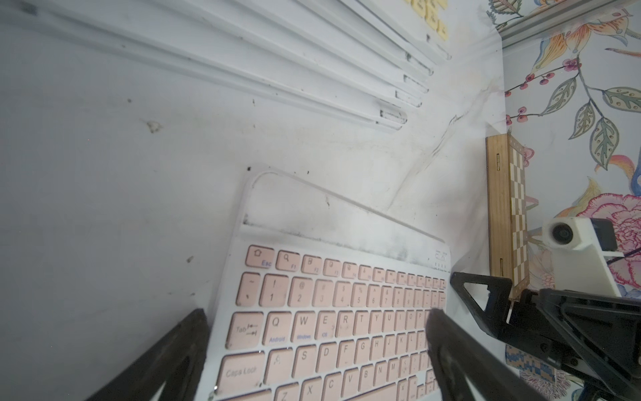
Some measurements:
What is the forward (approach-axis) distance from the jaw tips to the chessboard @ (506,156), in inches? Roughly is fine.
approx. 11in

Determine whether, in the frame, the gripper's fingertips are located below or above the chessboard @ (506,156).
below

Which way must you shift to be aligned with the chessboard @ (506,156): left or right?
right

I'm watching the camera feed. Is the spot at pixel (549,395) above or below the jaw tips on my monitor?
below

